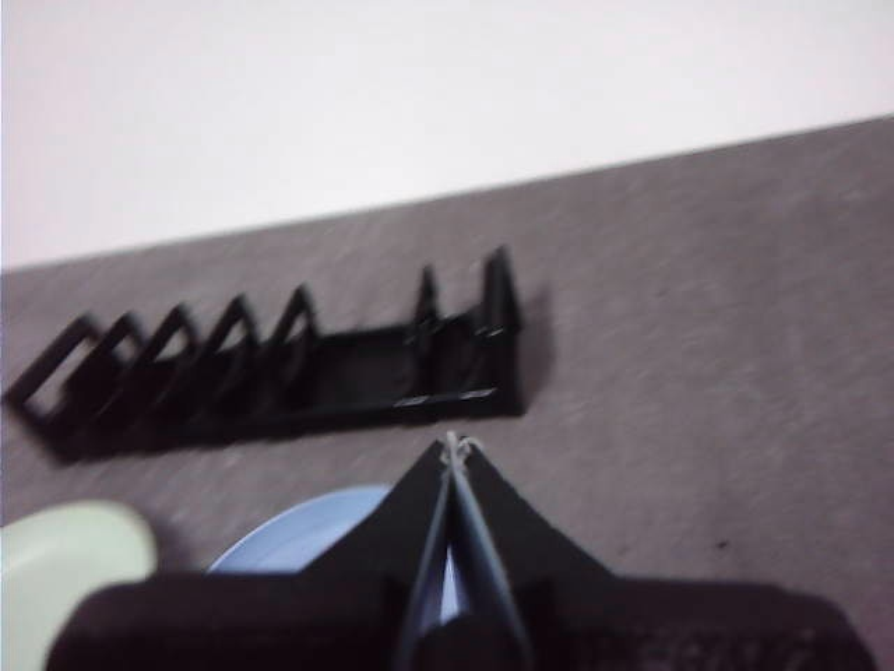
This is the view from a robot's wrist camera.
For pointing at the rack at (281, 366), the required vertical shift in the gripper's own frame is down.
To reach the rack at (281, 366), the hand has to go left.
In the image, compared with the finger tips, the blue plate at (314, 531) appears lower.
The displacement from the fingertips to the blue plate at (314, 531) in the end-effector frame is 3.6 in to the left, 7.5 in down and 8.4 in forward.
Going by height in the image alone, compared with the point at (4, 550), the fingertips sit higher.
